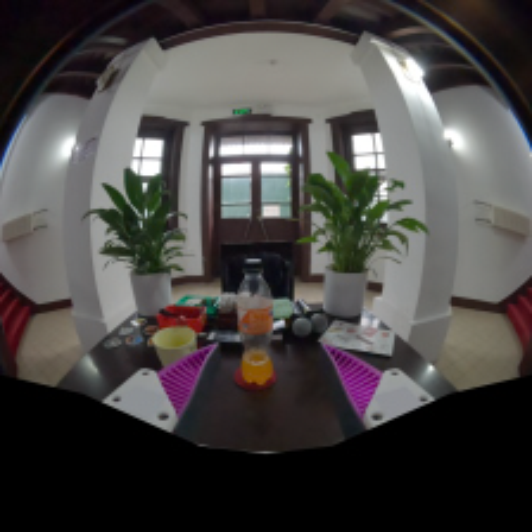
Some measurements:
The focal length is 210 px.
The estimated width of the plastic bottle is 2.2 inches.
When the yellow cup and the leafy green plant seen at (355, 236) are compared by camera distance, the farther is the leafy green plant.
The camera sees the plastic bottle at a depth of 12.8 inches.
